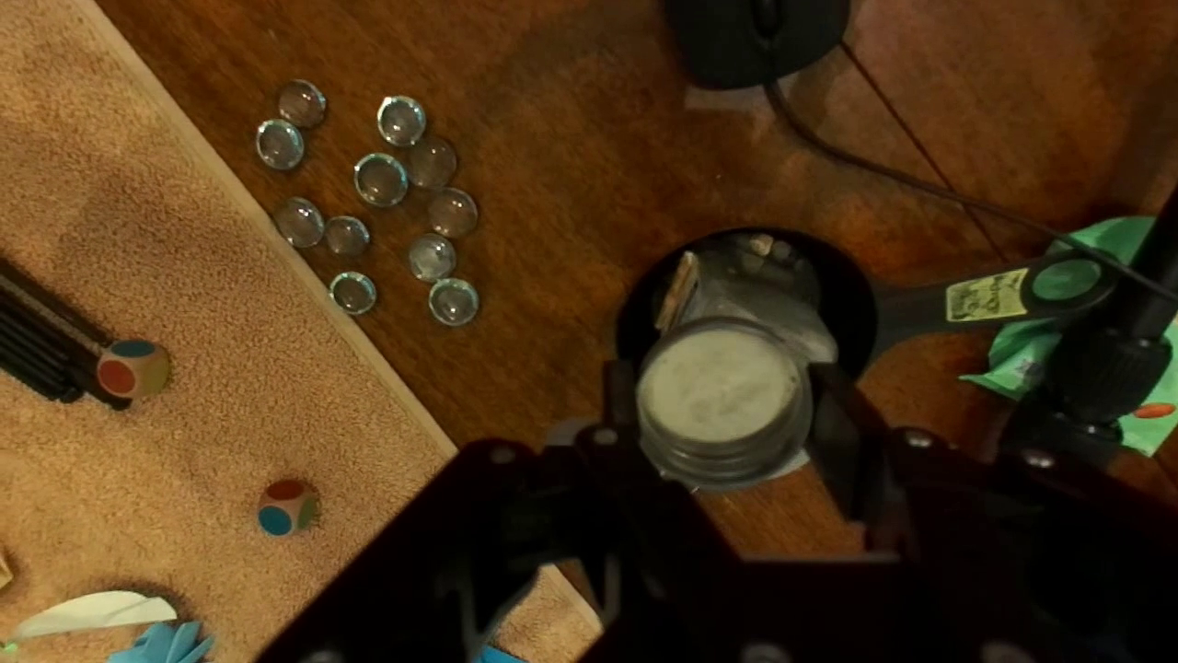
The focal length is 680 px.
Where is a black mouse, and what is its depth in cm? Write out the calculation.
Position in the image: (759, 41)
Edges: (674, 45), (837, 45)
Span in pixels = 837 - 674 = 163 px
Physical span ≈ 5.5 cm
Depth = focal length * physical span / span in pixels = 680 * 5.5 / 163 = 22.9 cm
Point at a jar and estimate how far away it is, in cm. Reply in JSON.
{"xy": [768, 304], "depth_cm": 20.7}
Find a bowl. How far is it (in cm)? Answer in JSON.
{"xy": [851, 295], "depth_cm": 24.6}
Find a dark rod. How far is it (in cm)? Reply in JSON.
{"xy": [1137, 323], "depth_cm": 22.8}
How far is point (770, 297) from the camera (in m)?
0.214
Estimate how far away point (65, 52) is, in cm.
26.0
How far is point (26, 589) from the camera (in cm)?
36.1
